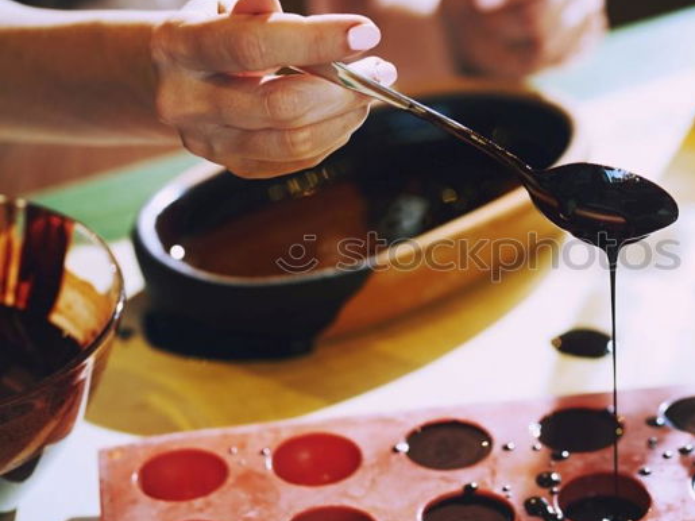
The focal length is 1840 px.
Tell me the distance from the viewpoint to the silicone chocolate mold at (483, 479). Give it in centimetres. 66.6 centimetres.
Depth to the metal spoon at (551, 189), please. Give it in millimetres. 683 millimetres.
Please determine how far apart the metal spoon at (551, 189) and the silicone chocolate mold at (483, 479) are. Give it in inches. 4.3 inches.
